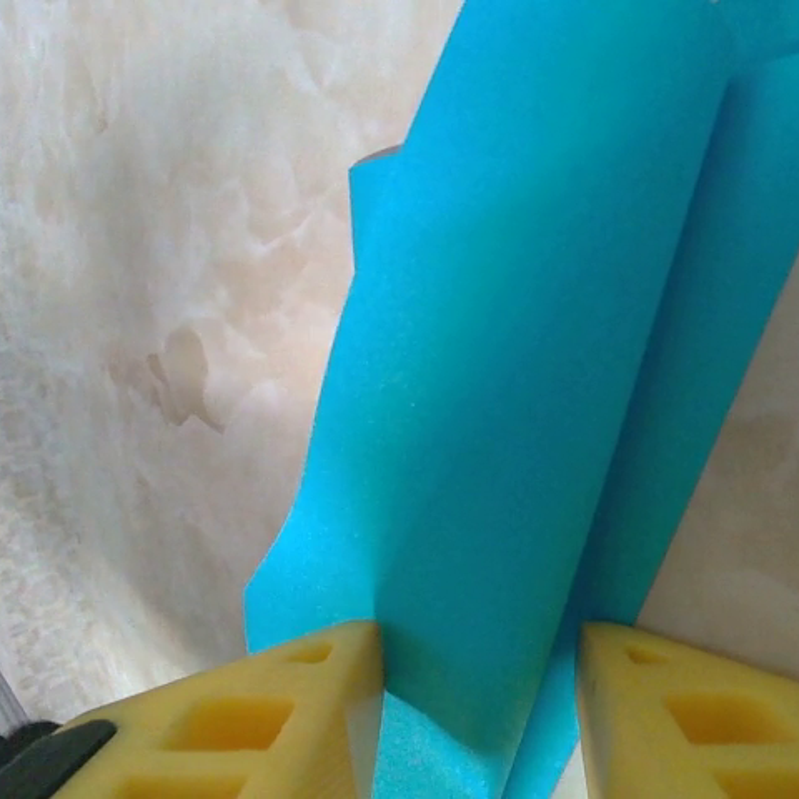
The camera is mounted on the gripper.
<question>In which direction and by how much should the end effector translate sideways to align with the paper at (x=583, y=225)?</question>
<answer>From here, 1.0 cm to the right.</answer>
